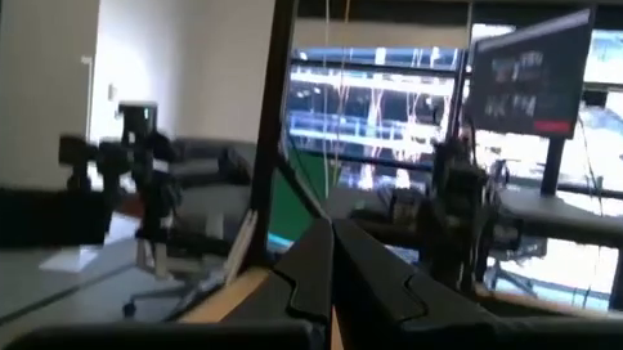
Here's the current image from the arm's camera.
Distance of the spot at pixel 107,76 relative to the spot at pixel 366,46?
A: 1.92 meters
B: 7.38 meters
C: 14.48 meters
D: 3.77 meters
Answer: A
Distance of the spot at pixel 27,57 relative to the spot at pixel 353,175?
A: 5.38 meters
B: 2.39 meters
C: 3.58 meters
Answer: B
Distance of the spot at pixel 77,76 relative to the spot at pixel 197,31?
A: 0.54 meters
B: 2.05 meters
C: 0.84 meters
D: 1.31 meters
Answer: C
